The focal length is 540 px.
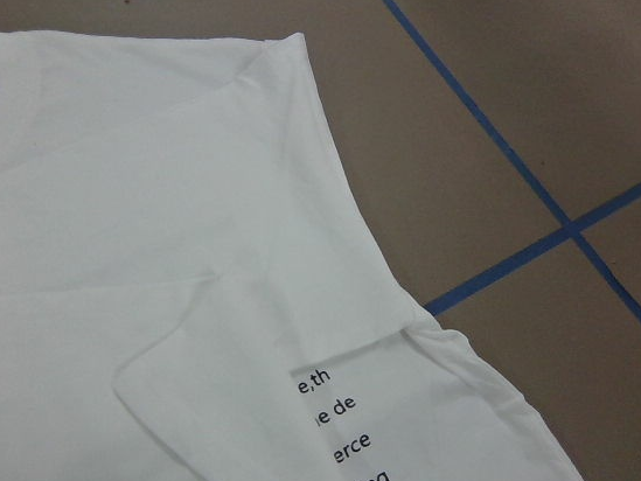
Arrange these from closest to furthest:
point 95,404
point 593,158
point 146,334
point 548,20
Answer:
1. point 95,404
2. point 146,334
3. point 593,158
4. point 548,20

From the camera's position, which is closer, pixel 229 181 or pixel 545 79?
pixel 229 181

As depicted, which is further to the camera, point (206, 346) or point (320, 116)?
point (320, 116)

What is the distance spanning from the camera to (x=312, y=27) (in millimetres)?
460

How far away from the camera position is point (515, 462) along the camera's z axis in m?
0.32

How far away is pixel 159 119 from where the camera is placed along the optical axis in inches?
15.17

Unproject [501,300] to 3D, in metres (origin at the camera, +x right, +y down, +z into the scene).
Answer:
(0.124, 0.041, 0.369)

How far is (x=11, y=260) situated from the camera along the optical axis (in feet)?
1.04

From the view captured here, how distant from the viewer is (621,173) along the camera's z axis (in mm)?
451

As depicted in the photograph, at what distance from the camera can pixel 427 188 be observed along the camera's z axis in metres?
0.40

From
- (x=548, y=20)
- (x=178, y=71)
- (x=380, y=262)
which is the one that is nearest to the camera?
(x=380, y=262)

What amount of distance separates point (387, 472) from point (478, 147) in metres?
0.26

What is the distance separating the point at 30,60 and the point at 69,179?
10.5 cm

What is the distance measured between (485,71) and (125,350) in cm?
37.0

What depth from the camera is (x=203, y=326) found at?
1.055 ft

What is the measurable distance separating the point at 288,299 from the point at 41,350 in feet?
0.47

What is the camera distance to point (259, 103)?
16.09 inches

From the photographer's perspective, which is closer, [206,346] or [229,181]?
[206,346]

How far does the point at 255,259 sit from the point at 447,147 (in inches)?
7.18

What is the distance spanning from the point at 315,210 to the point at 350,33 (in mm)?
182

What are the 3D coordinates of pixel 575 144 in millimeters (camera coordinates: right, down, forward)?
(213, -81, 456)

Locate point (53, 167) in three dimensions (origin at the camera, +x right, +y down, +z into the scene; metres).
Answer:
(-0.171, -0.047, 0.351)

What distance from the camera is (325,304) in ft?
1.13
